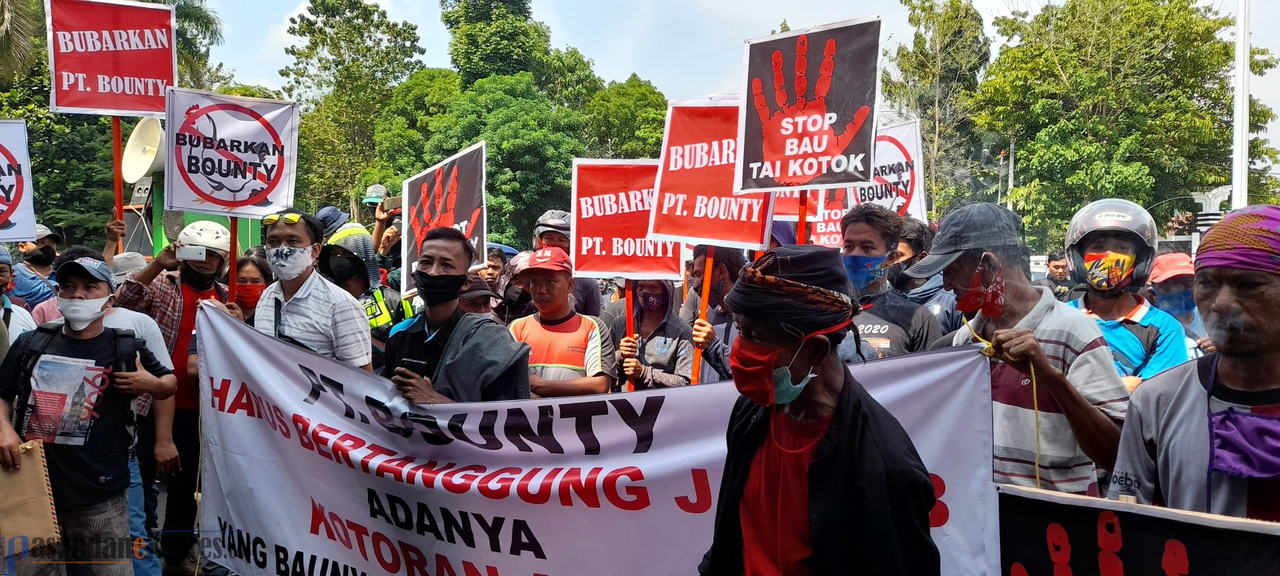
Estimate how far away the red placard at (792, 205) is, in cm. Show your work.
Opposite edges: (773, 204), (824, 205)
Real size ≈ 40.2 cm
Apparent size = √((824 - 773)² + (205 - 204)²) = 51 px
Focal length ≈ 980 px
Depth = focal length × real size / apparent size = 980 × 40.2 / 51 = 772.5 cm
